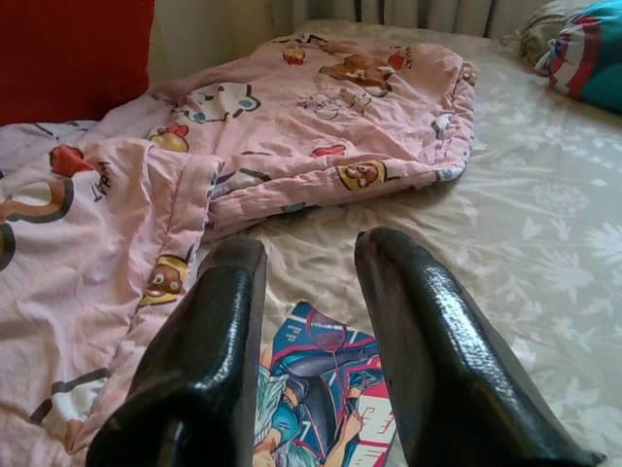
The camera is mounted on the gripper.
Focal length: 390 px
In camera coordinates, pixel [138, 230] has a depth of 45.6 centimetres.
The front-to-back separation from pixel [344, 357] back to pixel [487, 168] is 26.8 centimetres.
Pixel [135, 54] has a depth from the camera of 75.2 centimetres.
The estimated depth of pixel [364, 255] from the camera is 9.8 centimetres.
